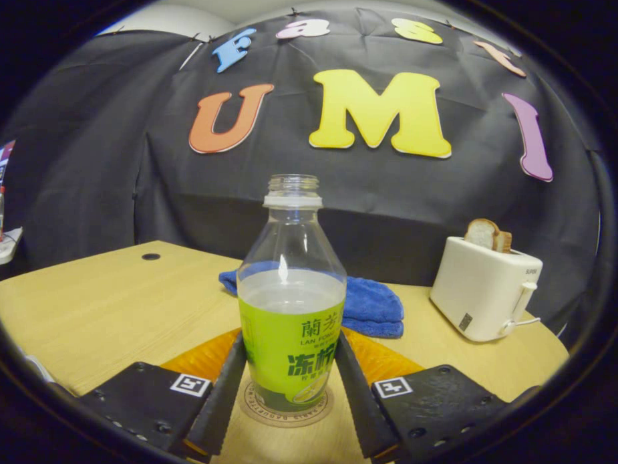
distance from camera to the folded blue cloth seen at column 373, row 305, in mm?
I'd say 323 millimeters.
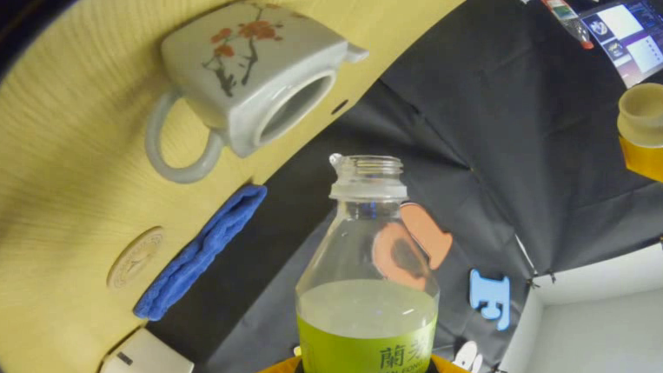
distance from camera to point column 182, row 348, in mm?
I'd say 501 millimeters.
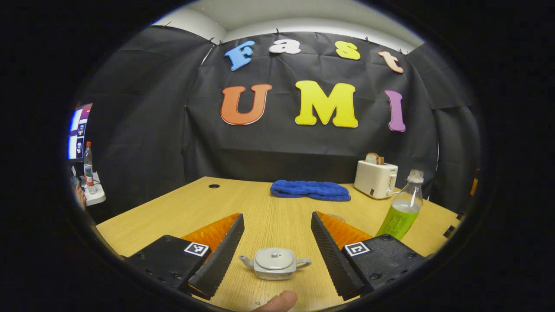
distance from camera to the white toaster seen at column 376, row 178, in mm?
I'd say 440 millimeters.
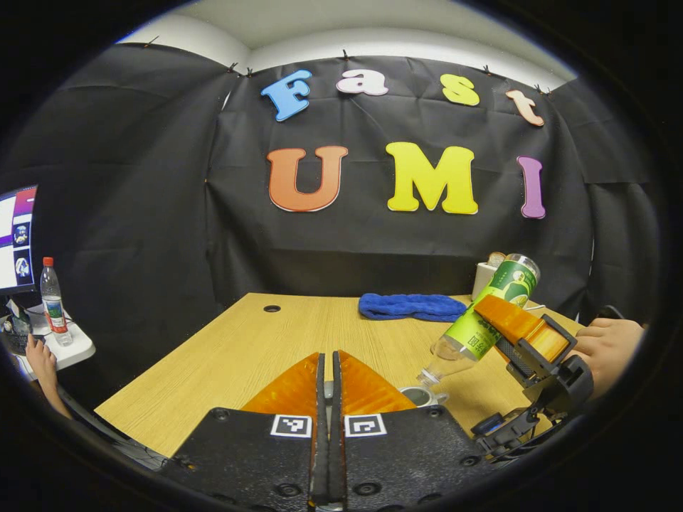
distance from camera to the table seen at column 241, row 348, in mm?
I'd say 401 millimeters.
